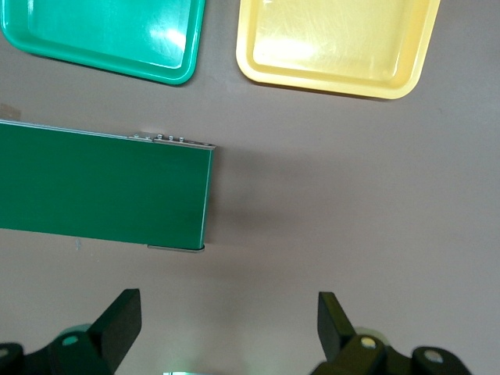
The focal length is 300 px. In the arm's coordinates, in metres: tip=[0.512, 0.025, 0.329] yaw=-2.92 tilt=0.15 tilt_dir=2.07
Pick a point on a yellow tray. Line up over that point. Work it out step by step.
Yellow tray: pixel (336, 43)
Where the gripper would land: (234, 172)
Offset right in the image ≈ 0.153 m
Offset up in the image ≈ 0.190 m
Image right, in the arm's axes = (cos(yaw), sin(yaw)) = (cos(-2.92), sin(-2.92)) = (-0.976, -0.220)
Image up, in the arm's axes = (-sin(yaw), cos(yaw)) = (0.220, -0.976)
Move = offset right · image right + offset up · image up = 0.153 · (-0.976, -0.220) + 0.190 · (0.220, -0.976) = (-0.108, -0.219) m
Goal = tip + move = (0.512, 0.025) + (-0.108, -0.219) = (0.404, -0.194) m
Distance to move = √((-0.108)² + (-0.219)²) = 0.244 m
Lined up before the move (within 0.02 m)? 0.244 ≥ 0.02, so no
